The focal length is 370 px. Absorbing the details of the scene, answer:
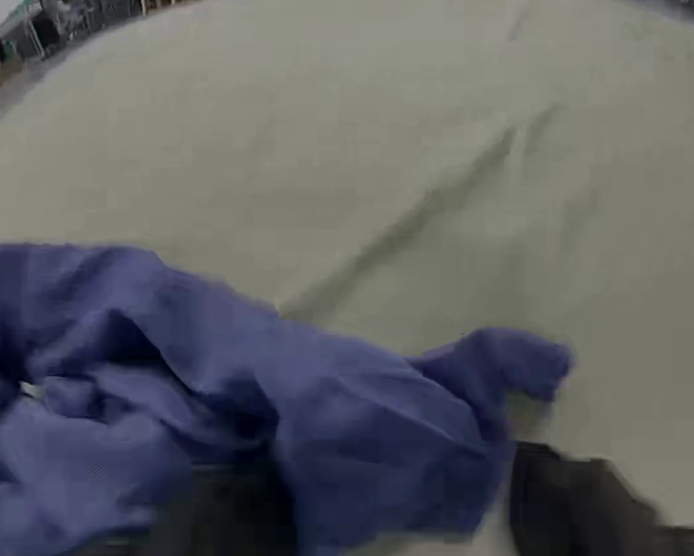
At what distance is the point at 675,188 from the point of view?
18.1cm

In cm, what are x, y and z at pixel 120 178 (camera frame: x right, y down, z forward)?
(-19.1, -8.3, 27.2)

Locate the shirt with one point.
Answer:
[146,389]

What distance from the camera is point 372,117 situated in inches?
10.13

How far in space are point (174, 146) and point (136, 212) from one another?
7.6cm

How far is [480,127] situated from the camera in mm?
235

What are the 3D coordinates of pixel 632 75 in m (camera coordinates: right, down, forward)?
(0.298, -0.228, 0.283)

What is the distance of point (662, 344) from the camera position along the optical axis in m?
0.126

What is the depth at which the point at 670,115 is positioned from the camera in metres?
0.233

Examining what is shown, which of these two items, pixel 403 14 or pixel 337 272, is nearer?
pixel 337 272

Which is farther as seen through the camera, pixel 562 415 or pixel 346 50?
pixel 346 50

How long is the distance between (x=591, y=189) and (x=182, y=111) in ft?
1.155

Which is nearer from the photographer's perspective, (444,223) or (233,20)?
(444,223)

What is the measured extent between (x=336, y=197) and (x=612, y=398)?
0.566 ft

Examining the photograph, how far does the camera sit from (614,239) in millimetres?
164

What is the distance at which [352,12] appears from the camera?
448 millimetres

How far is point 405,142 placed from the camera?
0.765 feet

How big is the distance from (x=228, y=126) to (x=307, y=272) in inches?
7.00
